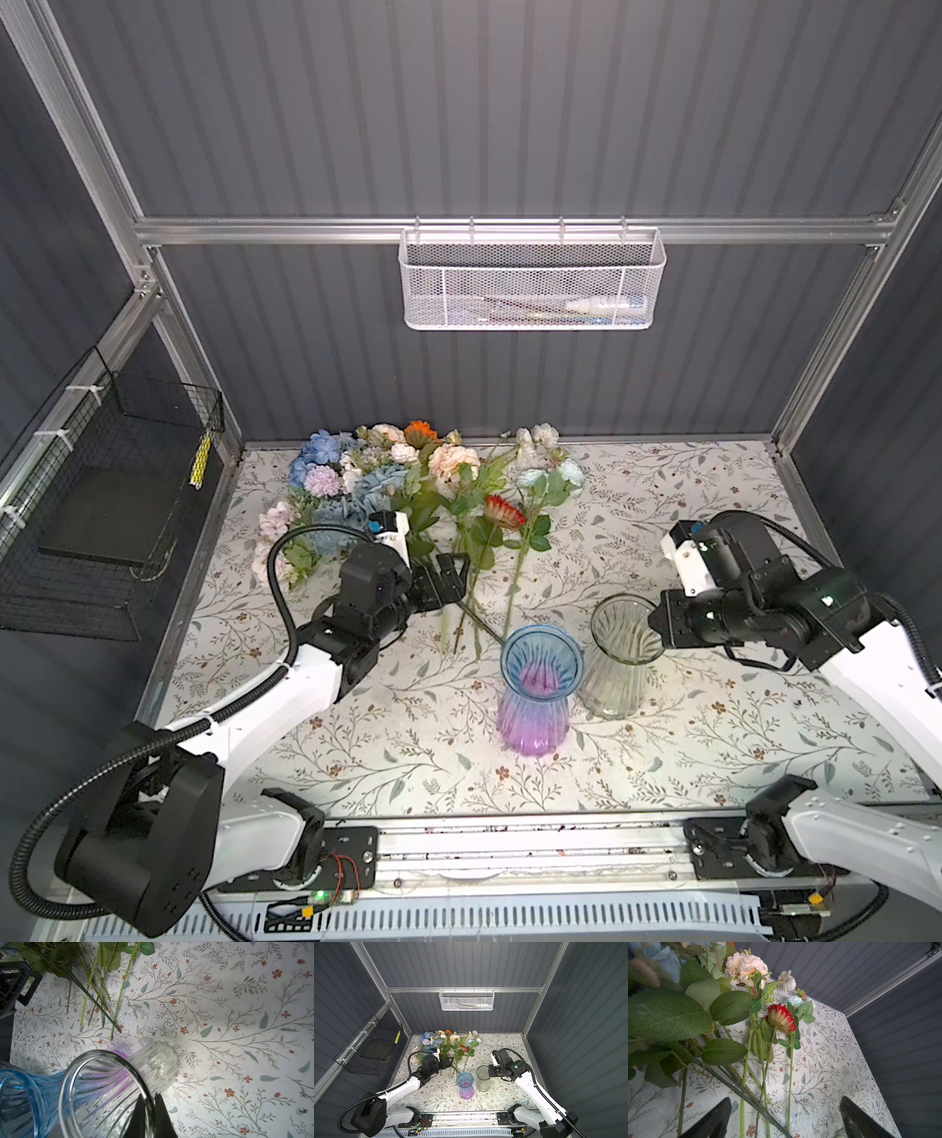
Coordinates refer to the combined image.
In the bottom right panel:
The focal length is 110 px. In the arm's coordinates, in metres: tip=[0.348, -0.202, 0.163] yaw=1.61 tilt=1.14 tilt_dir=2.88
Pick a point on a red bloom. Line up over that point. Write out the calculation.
Red bloom: pixel (780, 1019)
Going straight down, the gripper lands at: (743, 1111)
Offset right in the image ≈ 0.046 m
Offset up in the image ≈ 0.185 m
Image right, in the arm's axes = (cos(yaw), sin(yaw)) = (cos(1.61), sin(1.61)) = (-0.039, 0.999)
Image up, in the arm's axes = (-sin(yaw), cos(yaw)) = (-0.999, -0.039)
Move = offset right · image right + offset up · image up = 0.046 · (-0.039, 0.999) + 0.185 · (-0.999, -0.039) = (-0.187, 0.039) m
Goal = tip + move = (0.348, -0.202) + (-0.187, 0.039) = (0.161, -0.163) m
Length of the move = √((-0.187)² + 0.039²) = 0.191 m
Lined up before the move (within 0.02 m)? 0.191 ≥ 0.02, so no
